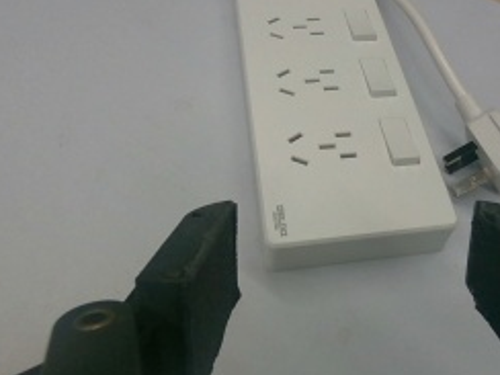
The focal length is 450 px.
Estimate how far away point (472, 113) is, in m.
0.23
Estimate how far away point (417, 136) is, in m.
0.22
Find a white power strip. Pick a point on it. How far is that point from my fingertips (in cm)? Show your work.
Where the fingertips would meet: at (348, 232), depth: about 11.2 cm
White power strip: at (353, 195), depth: about 19.8 cm
Forward = object depth - fingertip depth = 19.8 - 11.2 = 8.6 cm
Right of the fingertips: about 0.9 cm
Down from the fingertips: about -1.1 cm
Straight-line distance = sqrt(forward^2 + right^2 + down^2) = sqrt(8.6^2 + 0.9^2 + (-1.1)^2) = 8.7 cm
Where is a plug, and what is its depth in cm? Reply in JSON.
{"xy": [496, 148], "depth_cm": 21.1}
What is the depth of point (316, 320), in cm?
19.3
